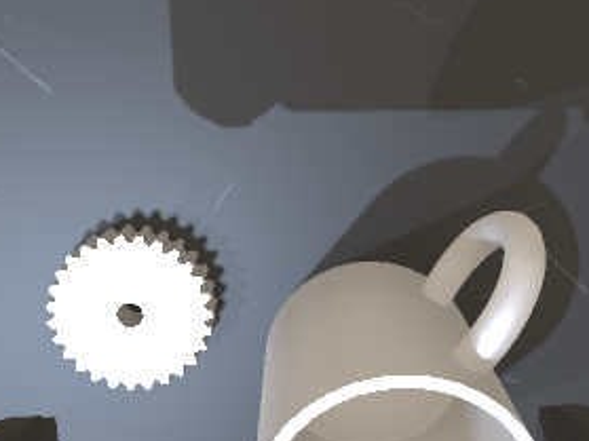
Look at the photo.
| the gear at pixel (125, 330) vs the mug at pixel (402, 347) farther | the gear |
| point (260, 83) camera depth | 223 mm |
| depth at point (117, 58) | 221 mm |
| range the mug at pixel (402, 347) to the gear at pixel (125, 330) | 98 mm |
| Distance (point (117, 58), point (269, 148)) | 54 mm |
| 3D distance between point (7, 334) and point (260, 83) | 120 mm |
